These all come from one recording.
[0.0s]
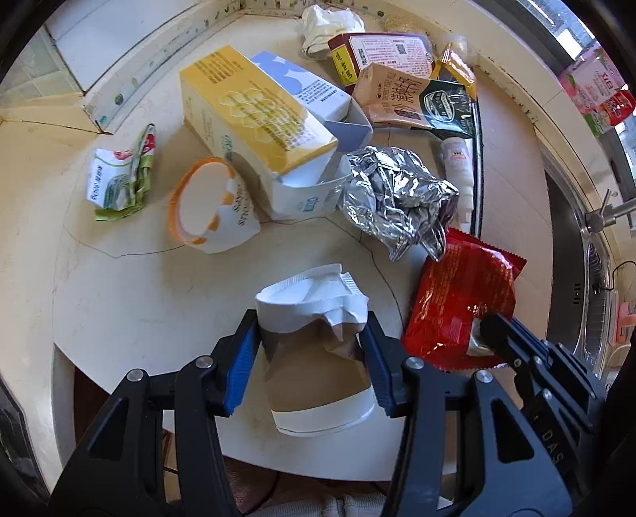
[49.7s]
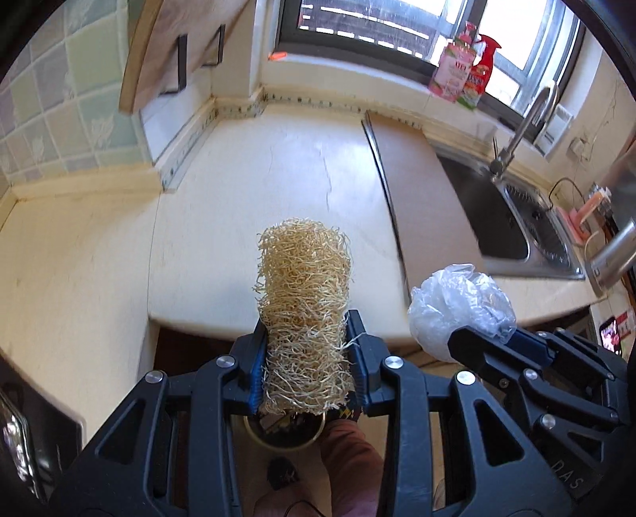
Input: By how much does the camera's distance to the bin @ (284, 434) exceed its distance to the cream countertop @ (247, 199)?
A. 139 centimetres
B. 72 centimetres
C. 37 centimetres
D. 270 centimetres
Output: C
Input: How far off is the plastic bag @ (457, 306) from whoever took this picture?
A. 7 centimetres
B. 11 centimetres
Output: B
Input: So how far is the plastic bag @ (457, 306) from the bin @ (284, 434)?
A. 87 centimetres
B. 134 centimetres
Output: A
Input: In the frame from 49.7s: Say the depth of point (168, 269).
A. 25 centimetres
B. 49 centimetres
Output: A
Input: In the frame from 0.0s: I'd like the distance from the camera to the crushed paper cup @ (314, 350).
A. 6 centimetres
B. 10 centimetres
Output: B
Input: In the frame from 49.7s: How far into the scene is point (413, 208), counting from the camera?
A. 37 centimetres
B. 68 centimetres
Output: A
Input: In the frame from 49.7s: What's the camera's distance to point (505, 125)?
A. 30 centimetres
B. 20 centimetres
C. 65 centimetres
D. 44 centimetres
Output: C
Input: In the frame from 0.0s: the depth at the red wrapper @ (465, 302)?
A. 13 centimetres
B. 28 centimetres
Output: A
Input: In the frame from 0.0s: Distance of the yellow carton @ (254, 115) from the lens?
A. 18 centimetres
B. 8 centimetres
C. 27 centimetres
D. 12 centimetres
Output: D
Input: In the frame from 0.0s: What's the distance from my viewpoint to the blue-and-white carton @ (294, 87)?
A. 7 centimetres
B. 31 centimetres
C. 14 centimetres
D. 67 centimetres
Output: C
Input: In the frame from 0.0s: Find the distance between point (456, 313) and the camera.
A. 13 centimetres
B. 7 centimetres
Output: A
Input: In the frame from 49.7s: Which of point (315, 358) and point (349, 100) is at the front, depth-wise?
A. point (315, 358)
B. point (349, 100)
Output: A
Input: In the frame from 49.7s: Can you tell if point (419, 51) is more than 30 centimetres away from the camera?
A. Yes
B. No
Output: A
